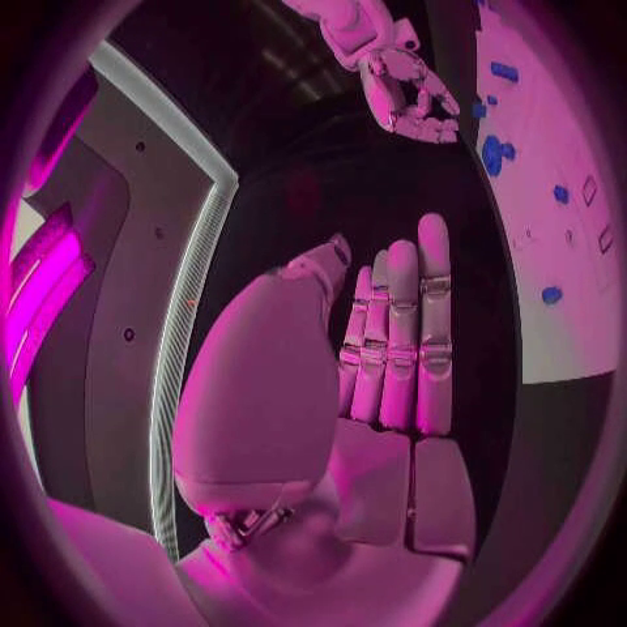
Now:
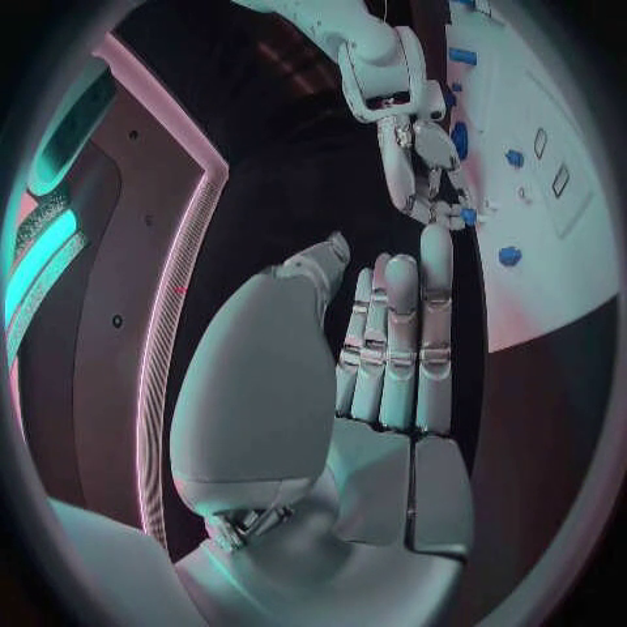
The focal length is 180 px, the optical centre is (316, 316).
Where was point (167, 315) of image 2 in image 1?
[179, 328]
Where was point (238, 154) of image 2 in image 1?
[247, 165]
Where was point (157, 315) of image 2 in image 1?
[169, 329]
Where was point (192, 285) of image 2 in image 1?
[204, 298]
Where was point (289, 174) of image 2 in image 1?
[300, 184]
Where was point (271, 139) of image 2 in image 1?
[280, 148]
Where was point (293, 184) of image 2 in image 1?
[305, 195]
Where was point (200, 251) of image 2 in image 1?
[211, 263]
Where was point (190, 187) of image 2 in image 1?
[199, 199]
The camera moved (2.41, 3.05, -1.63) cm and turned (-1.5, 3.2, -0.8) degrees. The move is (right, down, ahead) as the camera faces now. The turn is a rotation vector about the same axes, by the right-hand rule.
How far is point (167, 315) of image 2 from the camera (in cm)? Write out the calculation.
Same point in image 1: (179, 328)
Lens distortion: too large to triangulate
Depth: about 85.0 cm
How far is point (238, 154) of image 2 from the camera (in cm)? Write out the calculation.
Same point in image 1: (247, 165)
Lens distortion: too large to triangulate
Depth: about 105.8 cm
